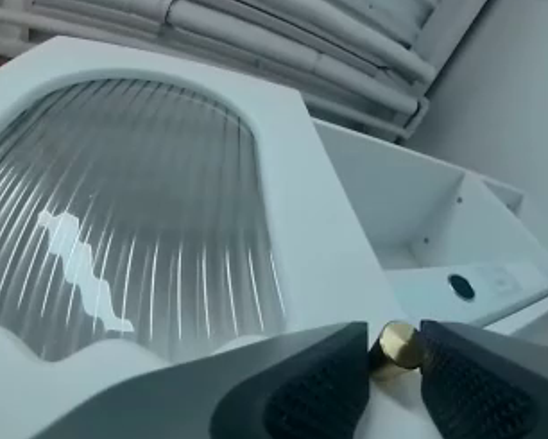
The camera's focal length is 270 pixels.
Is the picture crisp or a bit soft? A bit soft and blurry
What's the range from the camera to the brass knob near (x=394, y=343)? The depth of the brass knob near (x=394, y=343) is 10.1 centimeters.
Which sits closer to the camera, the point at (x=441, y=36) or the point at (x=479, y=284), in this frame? Of the point at (x=441, y=36) and the point at (x=479, y=284), the shallower in depth is the point at (x=479, y=284).
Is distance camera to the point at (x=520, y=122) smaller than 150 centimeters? yes
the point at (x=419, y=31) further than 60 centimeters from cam yes
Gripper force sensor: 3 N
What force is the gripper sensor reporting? 3 N
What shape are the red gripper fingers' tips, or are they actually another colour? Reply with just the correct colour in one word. Black
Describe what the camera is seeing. A gripper is holding a small brass-coloured knob on a white cabinet door with a ribbed, see-through arched panel, next to an open white compartment and below some pipes near the ceiling.
